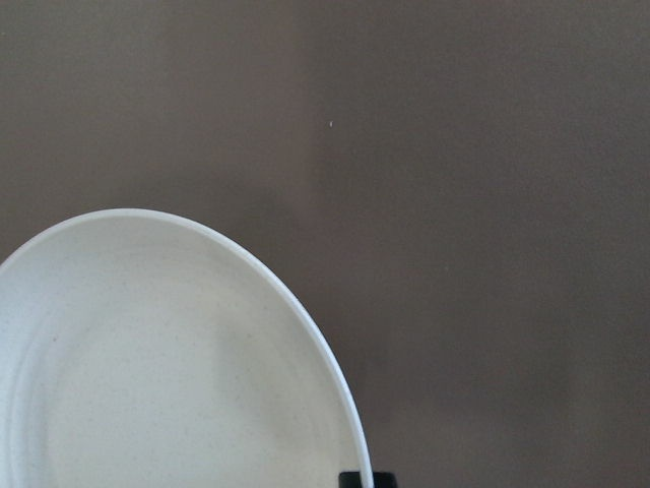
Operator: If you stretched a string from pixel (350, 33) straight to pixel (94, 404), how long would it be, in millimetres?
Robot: 201 millimetres
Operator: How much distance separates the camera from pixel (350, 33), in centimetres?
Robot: 21.0 centimetres
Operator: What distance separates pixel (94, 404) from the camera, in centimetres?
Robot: 20.8 centimetres
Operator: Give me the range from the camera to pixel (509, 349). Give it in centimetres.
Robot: 18.0 centimetres
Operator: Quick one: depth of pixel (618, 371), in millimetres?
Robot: 165 millimetres
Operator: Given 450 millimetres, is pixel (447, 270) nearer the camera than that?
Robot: Yes
